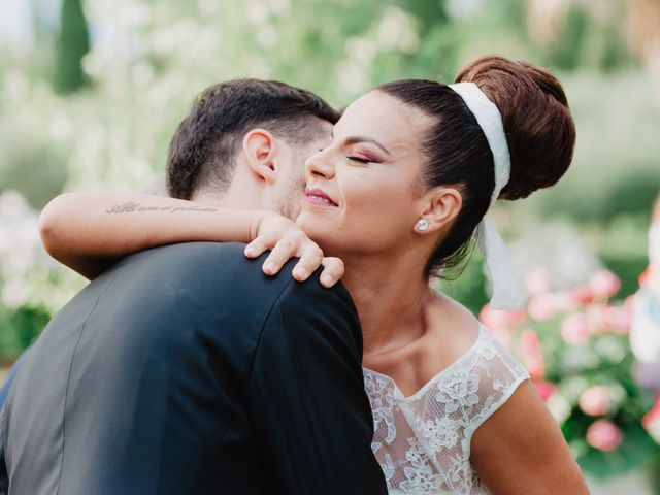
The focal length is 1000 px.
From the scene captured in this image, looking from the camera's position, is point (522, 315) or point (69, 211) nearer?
point (69, 211)

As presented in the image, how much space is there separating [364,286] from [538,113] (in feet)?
2.13

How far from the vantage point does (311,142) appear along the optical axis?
8.82ft

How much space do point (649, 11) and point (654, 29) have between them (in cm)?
25

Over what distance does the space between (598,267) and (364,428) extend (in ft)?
25.7

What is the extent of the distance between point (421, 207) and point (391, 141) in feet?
0.60

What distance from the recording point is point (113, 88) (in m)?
10.1

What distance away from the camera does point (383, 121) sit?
2.50m

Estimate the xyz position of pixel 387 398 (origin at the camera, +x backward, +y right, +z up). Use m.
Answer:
(-2.68, 0.15, -0.40)

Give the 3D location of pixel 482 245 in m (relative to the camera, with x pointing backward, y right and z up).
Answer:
(-2.89, 0.44, 0.00)

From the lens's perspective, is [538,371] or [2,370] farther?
[2,370]

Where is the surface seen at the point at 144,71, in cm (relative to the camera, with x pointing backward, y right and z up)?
(-945, -175, 166)

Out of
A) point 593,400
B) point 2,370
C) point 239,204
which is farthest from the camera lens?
point 2,370

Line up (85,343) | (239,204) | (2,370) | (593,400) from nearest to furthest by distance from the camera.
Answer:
(85,343)
(239,204)
(593,400)
(2,370)

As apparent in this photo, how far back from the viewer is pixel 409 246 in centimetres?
259

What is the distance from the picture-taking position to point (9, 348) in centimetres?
1073

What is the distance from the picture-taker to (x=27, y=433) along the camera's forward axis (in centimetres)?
206

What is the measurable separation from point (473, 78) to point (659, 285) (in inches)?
126

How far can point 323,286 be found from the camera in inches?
75.5

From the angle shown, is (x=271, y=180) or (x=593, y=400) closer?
(x=271, y=180)

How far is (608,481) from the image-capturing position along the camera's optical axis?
544 cm

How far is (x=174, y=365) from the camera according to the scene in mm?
1876

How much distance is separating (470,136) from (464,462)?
0.87 metres
